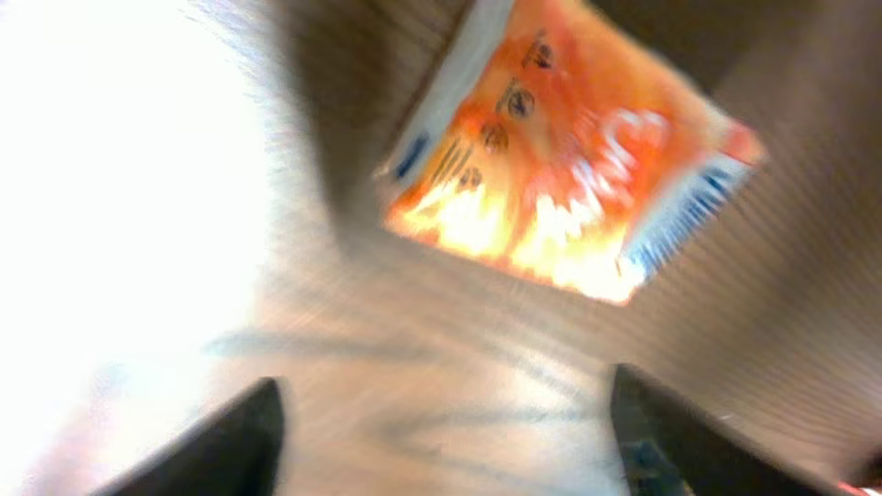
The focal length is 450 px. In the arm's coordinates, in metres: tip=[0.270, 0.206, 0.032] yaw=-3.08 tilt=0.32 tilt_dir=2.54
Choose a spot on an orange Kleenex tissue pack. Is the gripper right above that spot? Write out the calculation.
Orange Kleenex tissue pack: at (568, 160)
Spot straight below the gripper: (396, 269)
Error right in the picture ~ 0.029 m
Error up in the picture ~ 0.048 m
Picture right, in the arm's axes = (cos(yaw), sin(yaw)) = (cos(-3.08), sin(-3.08)) = (-0.998, -0.062)
Picture up, in the arm's axes = (-sin(yaw), cos(yaw)) = (0.062, -0.998)
Move = error right * picture right + error up * picture up = 0.029 * (-0.998, -0.062) + 0.048 * (0.062, -0.998) = (-0.026, -0.050) m
Target = tip + move = (0.270, 0.206) + (-0.026, -0.050) = (0.244, 0.156) m
Length of the move = sqrt((-0.026)**2 + (-0.050)**2) = 0.056 m
Lined up (within 0.02 m)? 0.056 >= 0.02, so no
